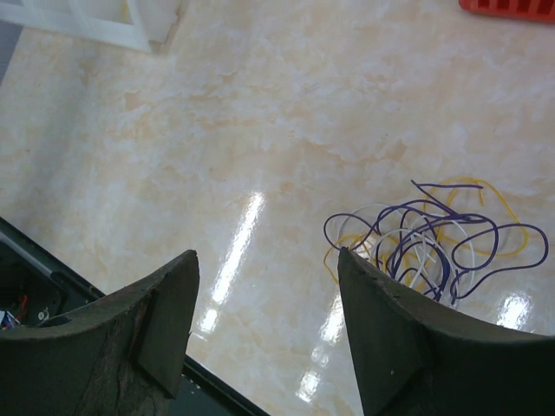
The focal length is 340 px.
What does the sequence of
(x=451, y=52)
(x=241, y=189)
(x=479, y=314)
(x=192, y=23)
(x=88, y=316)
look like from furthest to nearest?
(x=192, y=23), (x=241, y=189), (x=451, y=52), (x=479, y=314), (x=88, y=316)

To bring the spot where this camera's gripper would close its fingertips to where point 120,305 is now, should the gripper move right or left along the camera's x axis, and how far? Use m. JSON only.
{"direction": "left", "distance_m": 0.035}

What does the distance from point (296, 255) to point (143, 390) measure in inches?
10.14

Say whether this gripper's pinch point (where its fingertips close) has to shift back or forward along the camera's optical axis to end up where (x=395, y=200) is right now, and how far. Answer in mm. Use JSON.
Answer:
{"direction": "forward", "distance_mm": 157}

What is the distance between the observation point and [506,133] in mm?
279

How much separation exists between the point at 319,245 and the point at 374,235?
5.2cm

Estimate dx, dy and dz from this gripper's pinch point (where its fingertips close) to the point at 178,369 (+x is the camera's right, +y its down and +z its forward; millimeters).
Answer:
(-30, 34, -34)

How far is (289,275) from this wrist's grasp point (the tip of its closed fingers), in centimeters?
19.2

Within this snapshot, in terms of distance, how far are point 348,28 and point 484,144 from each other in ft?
0.587

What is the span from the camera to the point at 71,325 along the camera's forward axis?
0.227 ft

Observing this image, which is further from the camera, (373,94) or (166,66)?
(166,66)

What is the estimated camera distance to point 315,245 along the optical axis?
1.081ft

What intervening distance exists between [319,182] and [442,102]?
132mm

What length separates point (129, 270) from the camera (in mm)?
417

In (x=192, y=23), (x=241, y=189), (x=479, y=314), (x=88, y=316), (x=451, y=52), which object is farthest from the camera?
(x=192, y=23)

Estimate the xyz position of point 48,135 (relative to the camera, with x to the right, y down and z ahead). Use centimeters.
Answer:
(-35.4, -11.6, 51.9)

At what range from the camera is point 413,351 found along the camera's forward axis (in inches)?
2.81

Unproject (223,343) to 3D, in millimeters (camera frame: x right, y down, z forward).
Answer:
(-56, 139, 353)

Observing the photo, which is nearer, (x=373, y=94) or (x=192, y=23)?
(x=373, y=94)

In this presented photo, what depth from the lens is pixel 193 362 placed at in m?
0.364

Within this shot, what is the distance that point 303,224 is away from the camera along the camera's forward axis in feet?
1.106

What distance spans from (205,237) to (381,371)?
30.9 cm

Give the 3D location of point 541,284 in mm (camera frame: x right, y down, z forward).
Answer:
(202, 56, 256)

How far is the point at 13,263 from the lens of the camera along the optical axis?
1.597 ft

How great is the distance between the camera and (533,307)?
0.256m

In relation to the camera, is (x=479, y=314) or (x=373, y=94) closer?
(x=479, y=314)

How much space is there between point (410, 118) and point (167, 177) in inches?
11.00
